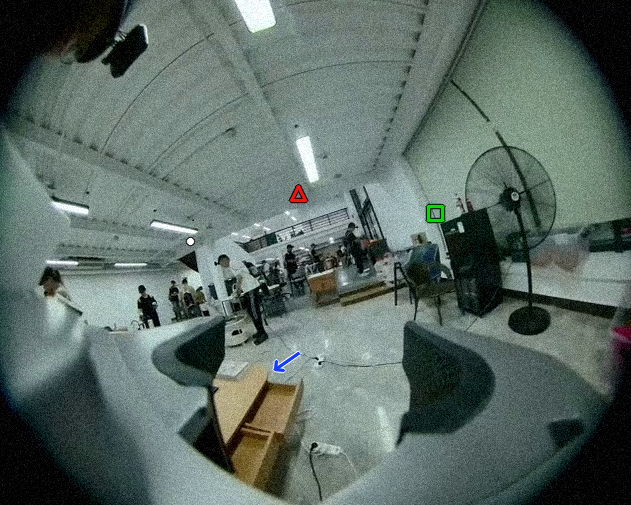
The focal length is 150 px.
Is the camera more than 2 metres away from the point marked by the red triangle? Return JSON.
{"result": true}
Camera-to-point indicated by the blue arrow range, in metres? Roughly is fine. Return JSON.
{"result_m": 1.4}
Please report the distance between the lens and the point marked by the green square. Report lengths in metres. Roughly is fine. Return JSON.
{"result_m": 2.3}
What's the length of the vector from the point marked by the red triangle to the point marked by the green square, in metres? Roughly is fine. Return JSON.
{"result_m": 3.1}
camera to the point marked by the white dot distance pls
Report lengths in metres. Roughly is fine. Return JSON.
{"result_m": 3.9}
